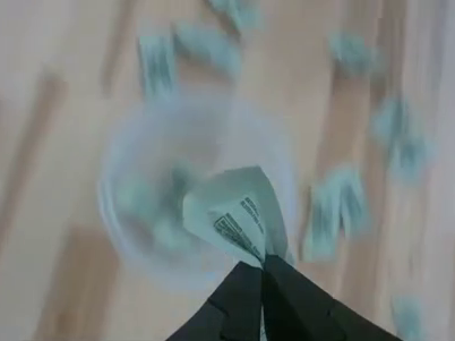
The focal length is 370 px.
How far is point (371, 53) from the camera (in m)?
0.364
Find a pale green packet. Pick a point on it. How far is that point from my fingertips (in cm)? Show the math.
Where the fingertips would meet: pixel (260, 269), depth ≈ 10.9 cm
Pale green packet: pixel (203, 41), depth ≈ 29.3 cm
Ahead = object depth - fingertip depth = 29.3 - 10.9 = 18.4 cm
Right of the fingertips ≈ -2.8 cm
Down from the fingertips ≈ -15.0 cm
Distance = sqrt(ahead^2 + right^2 + down^2) = sqrt(18.4^2 + (-2.8)^2 + (-15.0)^2) = 23.9 cm
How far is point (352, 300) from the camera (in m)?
0.327
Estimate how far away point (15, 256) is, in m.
0.234
